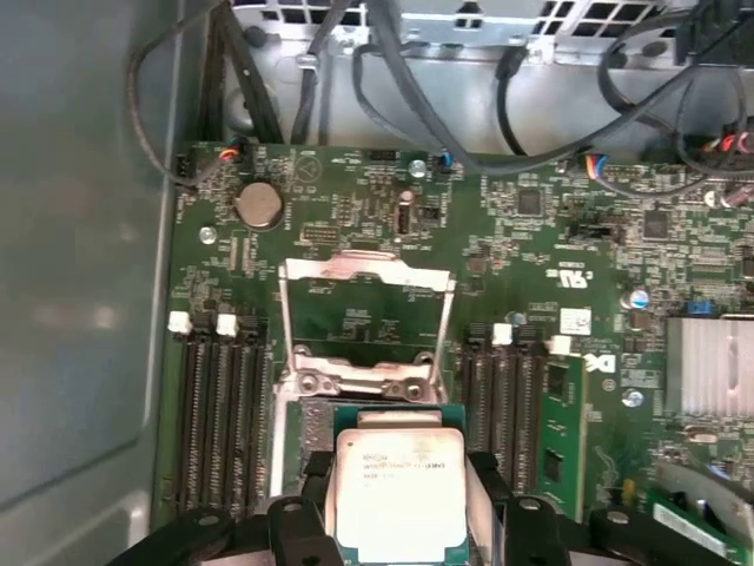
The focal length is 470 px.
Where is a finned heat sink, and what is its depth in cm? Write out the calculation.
Location: (713, 366)
Edge pixels: (709, 415), (711, 318)
Apparent size = sqrt((711 - 709)^2 + (415 - 318)^2) = 97 px
True size: about 4.1 cm
Distance from the camera = focal length * true size / apparent size = 470 * 4.1 / 97 = 19.9 cm
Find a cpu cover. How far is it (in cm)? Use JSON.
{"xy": [365, 268], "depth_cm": 21.1}
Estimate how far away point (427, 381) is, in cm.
20.3
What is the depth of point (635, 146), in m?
0.226
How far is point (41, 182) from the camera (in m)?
0.135
